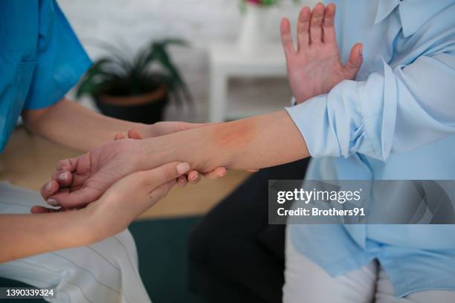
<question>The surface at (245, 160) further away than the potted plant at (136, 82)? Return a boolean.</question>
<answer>false</answer>
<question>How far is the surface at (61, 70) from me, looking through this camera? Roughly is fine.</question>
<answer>It's roughly 102 cm from the lens.</answer>
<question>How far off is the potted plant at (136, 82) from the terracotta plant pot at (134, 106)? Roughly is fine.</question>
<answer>Roughly 12 cm in a straight line.</answer>
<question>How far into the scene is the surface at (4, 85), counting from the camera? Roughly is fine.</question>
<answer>It's roughly 92 cm from the lens.</answer>
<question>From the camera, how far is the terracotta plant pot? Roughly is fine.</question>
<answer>186 cm, roughly.</answer>
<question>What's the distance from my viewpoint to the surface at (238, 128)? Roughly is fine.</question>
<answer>Roughly 90 cm from the viewpoint.</answer>
